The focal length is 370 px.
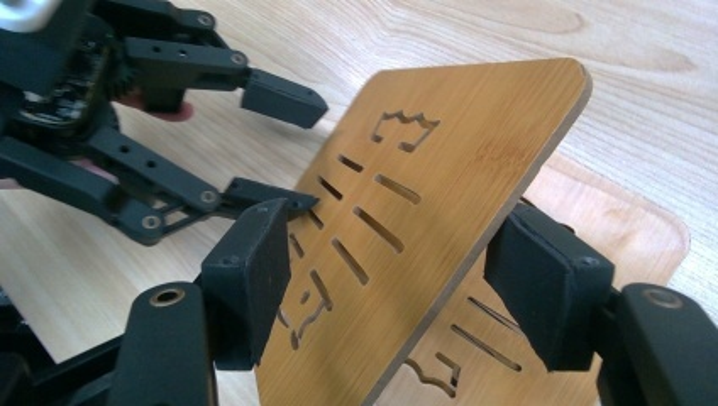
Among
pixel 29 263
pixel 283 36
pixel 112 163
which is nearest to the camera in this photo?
pixel 112 163

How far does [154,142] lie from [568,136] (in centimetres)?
25.7

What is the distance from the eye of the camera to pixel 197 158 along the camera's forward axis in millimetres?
244

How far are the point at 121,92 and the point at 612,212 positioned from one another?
21.4cm

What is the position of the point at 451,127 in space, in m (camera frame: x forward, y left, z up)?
(0.102, -0.026, 0.021)

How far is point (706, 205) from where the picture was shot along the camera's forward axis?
15.6 centimetres

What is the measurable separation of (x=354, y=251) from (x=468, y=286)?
0.08 metres

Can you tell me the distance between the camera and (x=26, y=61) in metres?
0.10

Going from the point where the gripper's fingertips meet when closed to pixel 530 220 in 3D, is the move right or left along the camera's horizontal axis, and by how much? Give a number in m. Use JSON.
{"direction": "right", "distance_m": 0.031}

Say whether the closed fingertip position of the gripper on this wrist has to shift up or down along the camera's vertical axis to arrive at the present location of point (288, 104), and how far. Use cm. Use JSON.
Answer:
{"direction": "up", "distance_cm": 5.8}

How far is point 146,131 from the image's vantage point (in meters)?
0.26

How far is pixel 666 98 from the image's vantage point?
0.17 m

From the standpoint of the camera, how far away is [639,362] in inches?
2.21

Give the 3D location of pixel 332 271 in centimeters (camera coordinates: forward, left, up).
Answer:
(12.3, 0.8, -2.3)

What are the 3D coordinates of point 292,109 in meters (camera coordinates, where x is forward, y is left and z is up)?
(0.187, 0.033, 0.048)

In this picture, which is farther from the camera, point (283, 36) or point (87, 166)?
point (283, 36)

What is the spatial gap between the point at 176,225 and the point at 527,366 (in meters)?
0.16

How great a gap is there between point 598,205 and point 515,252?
0.341 feet

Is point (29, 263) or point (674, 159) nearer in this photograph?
point (674, 159)

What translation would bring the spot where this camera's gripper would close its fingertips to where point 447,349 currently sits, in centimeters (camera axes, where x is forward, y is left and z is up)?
(5.9, -3.3, -6.0)

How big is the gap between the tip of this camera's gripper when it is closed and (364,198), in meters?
0.02

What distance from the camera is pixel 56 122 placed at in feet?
0.40

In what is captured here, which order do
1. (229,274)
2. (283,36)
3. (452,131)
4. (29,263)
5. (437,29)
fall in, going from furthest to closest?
(29,263) > (283,36) > (437,29) > (452,131) > (229,274)

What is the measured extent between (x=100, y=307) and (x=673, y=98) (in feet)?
1.16

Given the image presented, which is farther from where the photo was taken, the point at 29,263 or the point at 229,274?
the point at 29,263

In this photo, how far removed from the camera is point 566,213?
16.5 centimetres

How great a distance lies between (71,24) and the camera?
0.334 ft
